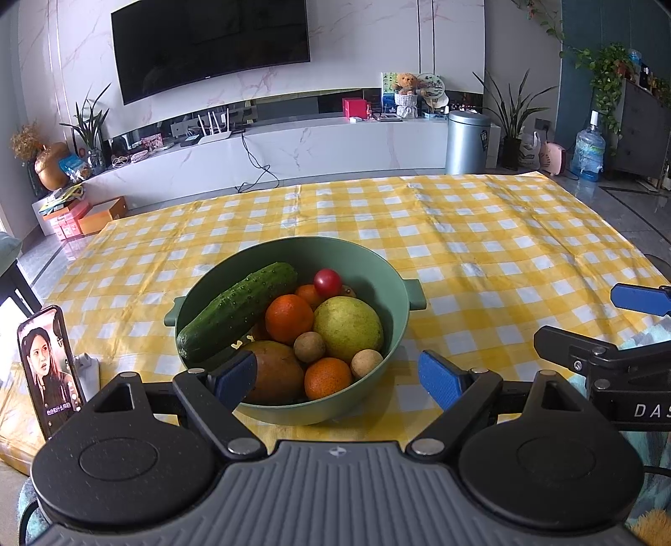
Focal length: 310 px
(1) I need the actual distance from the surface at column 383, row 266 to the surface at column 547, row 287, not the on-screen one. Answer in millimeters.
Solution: roughly 253 millimeters
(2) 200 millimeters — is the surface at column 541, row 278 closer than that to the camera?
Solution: nope
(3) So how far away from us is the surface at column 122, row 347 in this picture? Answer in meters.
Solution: roughly 0.318 meters
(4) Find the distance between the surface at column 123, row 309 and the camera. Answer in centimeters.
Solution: roughly 37.2 centimeters
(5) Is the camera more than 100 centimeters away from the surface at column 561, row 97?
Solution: yep
